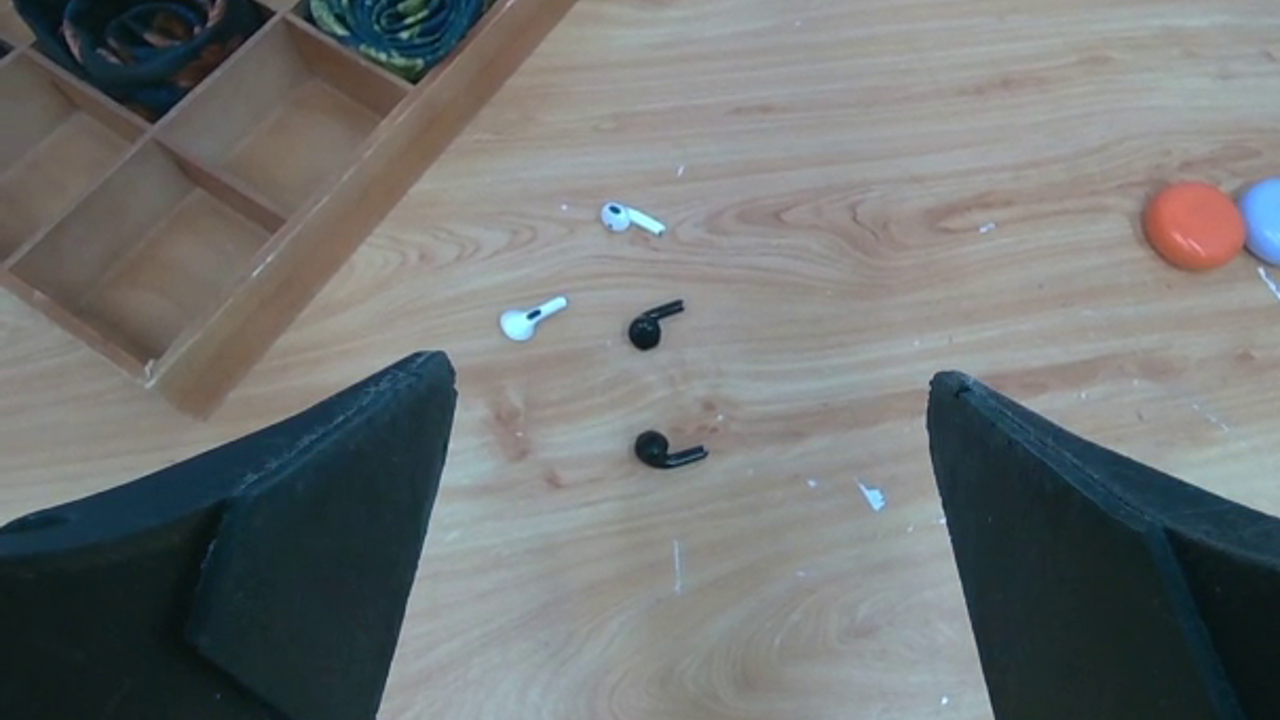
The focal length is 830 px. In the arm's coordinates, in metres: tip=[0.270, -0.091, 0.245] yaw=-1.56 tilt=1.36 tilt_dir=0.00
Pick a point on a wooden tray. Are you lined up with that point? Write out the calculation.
Wooden tray: at (176, 239)
Going straight down, the gripper lands at: (654, 572)
Error right in the image ≈ -0.240 m
Error up in the image ≈ 0.143 m
Image right, in the arm's axes = (cos(yaw), sin(yaw)) = (cos(-1.56), sin(-1.56)) = (0.011, -1.000)
Image up, in the arm's axes = (-sin(yaw), cos(yaw)) = (1.000, 0.011)
Move = error right × image right + error up × image up = -0.240 × (0.011, -1.000) + 0.143 × (1.000, 0.011) = (0.140, 0.242) m
Goal = tip + move = (0.270, -0.091) + (0.140, 0.242) = (0.410, 0.151) m
Length of the move = √(0.140² + 0.242²) = 0.280 m
Lined up (within 0.02 m)? 0.280 ≥ 0.02, so no
